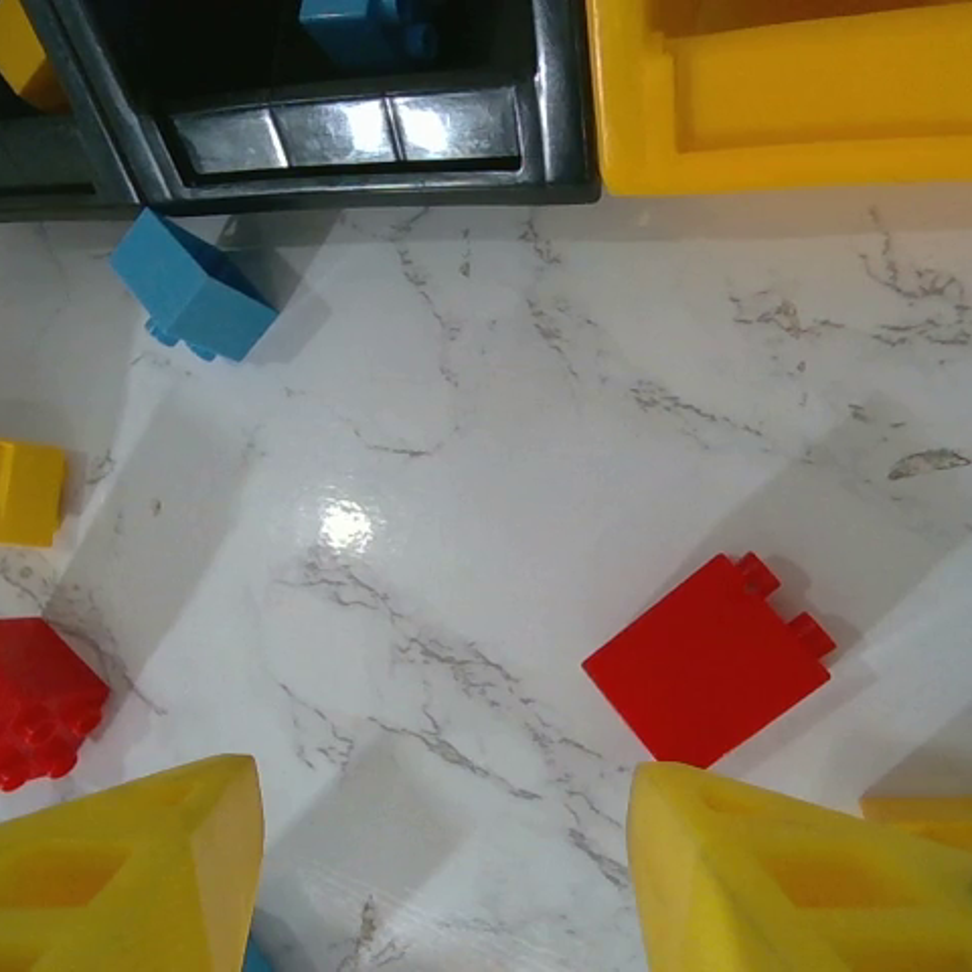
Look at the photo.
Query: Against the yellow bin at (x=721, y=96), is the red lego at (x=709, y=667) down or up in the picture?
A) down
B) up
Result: A)
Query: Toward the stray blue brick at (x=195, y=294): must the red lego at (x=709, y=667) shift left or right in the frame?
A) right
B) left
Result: B)
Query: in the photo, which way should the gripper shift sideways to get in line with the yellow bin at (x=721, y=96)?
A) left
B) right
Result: B)
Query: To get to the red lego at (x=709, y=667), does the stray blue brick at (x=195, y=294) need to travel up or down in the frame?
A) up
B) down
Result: B)
